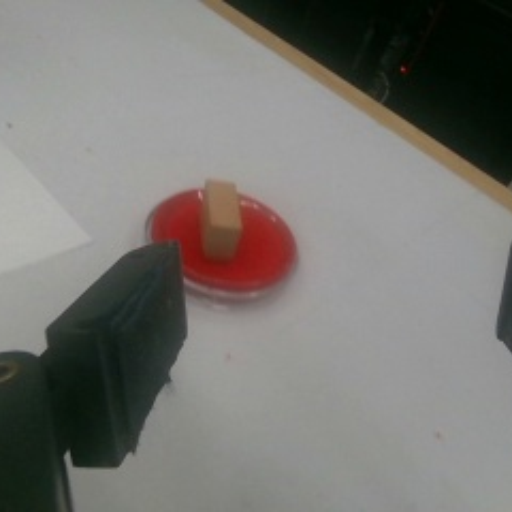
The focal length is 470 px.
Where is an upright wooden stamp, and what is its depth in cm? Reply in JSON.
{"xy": [220, 220], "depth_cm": 21.2}
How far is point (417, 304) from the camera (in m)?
0.277
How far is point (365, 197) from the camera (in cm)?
34.7
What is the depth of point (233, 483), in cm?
16.6
